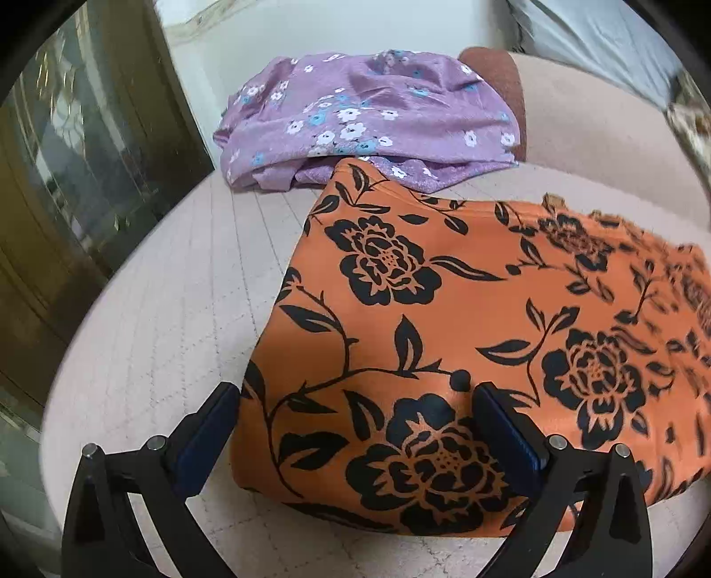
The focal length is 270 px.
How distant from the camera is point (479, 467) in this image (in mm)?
94

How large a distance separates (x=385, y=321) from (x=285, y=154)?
0.253 m

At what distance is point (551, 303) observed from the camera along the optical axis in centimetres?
13.7

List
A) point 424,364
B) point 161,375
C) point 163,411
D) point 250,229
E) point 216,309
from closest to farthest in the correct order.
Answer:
1. point 424,364
2. point 163,411
3. point 161,375
4. point 216,309
5. point 250,229

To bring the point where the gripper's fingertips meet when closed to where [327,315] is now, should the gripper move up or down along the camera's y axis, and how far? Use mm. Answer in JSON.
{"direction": "up", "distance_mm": 29}

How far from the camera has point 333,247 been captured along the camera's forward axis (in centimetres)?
16.3

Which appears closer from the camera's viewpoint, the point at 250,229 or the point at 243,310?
the point at 243,310

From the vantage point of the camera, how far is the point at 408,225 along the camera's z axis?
19.9cm

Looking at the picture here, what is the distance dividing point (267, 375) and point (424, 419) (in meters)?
0.073

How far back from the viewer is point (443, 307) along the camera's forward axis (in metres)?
0.149

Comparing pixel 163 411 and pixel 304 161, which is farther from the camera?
pixel 304 161

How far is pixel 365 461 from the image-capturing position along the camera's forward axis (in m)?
0.103

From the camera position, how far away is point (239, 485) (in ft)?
0.328

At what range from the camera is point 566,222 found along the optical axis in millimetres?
187

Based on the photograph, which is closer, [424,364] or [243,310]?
[424,364]

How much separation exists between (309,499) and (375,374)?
0.066 meters

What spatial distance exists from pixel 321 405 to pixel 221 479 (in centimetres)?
8.6

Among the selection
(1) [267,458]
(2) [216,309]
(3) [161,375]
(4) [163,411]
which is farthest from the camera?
(2) [216,309]

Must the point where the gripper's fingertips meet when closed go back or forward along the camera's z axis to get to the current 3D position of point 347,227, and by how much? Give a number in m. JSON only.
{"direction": "forward", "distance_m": 0.049}

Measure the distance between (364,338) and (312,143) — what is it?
9.84 inches

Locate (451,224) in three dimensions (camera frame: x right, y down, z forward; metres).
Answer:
(0.079, -0.066, 0.205)

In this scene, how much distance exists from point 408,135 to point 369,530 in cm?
35.6

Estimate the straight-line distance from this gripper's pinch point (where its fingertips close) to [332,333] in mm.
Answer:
24

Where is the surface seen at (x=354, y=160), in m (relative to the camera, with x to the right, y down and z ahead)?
(0.000, -0.119, 0.202)

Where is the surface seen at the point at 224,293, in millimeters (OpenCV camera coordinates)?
(-117, -11, 227)

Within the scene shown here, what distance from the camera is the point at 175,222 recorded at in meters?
0.375

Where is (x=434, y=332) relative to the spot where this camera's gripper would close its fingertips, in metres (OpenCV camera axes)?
(0.043, -0.020, 0.009)
